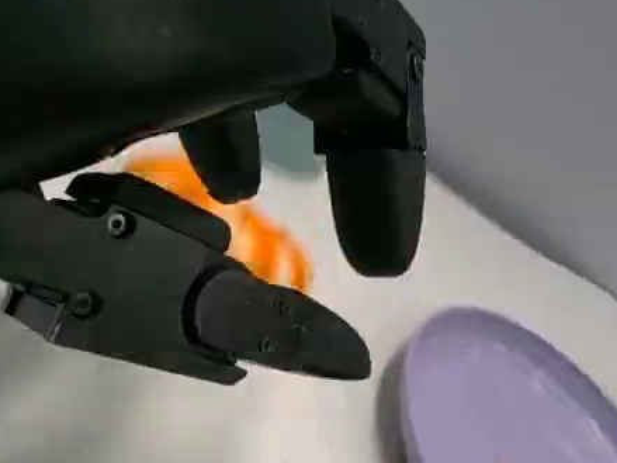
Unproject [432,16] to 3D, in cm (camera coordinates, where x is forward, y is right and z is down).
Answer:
(47.1, 10.7, -18.8)

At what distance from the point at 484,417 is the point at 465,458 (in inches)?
1.39

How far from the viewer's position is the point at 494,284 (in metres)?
0.420

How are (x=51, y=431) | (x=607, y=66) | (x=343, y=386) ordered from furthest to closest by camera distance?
(x=607, y=66) → (x=343, y=386) → (x=51, y=431)

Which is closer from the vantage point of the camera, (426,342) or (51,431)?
(51,431)

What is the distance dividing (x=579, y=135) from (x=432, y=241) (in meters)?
0.188

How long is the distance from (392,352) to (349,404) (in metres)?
0.052

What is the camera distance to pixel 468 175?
531 millimetres

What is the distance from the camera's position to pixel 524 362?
1.156 feet

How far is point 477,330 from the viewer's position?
0.340m

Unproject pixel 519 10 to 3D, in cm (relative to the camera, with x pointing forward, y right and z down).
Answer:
(44.6, 17.6, -18.5)

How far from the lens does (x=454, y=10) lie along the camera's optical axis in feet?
1.518

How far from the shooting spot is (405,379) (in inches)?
10.12

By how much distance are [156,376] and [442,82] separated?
382 millimetres

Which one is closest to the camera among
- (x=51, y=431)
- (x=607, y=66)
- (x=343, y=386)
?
(x=51, y=431)

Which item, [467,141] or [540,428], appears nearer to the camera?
[540,428]

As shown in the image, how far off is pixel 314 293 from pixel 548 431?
0.163 metres

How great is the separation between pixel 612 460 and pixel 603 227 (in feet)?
0.837

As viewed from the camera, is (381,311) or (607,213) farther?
(607,213)

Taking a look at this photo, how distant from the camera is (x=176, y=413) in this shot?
0.703ft

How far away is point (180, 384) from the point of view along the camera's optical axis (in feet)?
0.733

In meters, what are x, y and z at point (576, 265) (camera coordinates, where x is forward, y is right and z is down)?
(0.541, 0.270, 0.034)

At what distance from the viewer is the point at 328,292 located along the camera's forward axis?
0.310 meters
